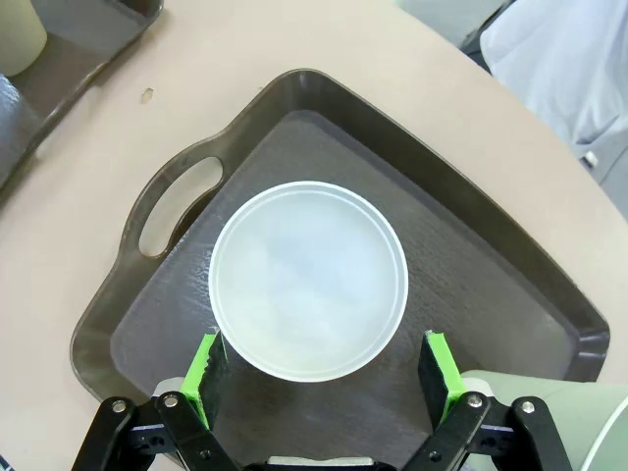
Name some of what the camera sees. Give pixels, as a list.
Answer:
- pale green cup (549, 402)

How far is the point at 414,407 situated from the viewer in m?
0.243

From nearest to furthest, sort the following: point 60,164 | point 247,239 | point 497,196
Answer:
point 247,239, point 60,164, point 497,196

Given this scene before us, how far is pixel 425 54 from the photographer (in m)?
0.301

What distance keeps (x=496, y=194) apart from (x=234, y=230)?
0.228 metres

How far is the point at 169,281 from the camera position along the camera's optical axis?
9.34 inches

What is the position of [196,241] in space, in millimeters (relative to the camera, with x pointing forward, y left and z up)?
(245, 84, 2)

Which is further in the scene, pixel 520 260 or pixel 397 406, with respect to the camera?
pixel 520 260

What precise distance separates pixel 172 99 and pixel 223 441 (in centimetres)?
27.0

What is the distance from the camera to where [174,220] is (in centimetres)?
24.7

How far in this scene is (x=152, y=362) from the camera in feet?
0.742

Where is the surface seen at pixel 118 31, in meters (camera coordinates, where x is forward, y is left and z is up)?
(0.261, 0.190, 0.206)

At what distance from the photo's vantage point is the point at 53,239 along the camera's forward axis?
0.232 metres

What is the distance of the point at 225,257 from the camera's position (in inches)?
7.86

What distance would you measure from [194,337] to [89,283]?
9.5 cm

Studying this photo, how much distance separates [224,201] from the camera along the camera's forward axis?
252 mm

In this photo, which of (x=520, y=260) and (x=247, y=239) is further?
(x=520, y=260)

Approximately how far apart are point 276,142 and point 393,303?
0.149 meters
